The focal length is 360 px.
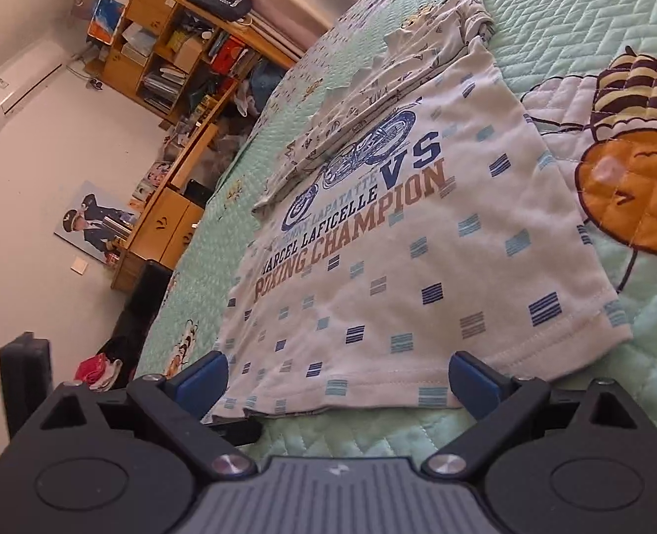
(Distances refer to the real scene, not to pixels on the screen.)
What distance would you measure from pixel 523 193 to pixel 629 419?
11.4 centimetres

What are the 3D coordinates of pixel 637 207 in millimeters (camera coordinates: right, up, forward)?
(109, 21, 95)

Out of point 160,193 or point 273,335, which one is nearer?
point 273,335

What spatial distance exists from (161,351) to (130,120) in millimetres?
2363

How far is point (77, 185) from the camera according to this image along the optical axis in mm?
1888

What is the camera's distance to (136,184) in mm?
2183

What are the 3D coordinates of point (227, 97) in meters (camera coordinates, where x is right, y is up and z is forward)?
(-0.685, 1.143, 2.238)

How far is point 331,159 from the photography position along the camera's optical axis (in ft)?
1.28

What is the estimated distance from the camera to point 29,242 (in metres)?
1.60

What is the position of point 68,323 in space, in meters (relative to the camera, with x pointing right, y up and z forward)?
(-1.421, -0.303, 1.631)

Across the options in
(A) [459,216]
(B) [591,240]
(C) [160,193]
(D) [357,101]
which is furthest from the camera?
(C) [160,193]

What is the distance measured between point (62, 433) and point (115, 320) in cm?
210.4

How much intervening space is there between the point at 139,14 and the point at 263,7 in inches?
33.73

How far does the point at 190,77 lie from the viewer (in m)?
2.23

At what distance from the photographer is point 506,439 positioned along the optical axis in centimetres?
6.2

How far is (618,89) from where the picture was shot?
0.382 feet

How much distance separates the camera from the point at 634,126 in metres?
0.10

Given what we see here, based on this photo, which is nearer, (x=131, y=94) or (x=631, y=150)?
(x=631, y=150)

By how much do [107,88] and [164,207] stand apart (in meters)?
1.54

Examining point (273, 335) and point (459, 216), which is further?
point (273, 335)

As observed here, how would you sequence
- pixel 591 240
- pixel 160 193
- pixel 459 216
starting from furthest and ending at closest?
1. pixel 160 193
2. pixel 459 216
3. pixel 591 240

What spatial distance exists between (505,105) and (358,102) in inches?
10.17

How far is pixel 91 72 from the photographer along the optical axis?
7.062ft
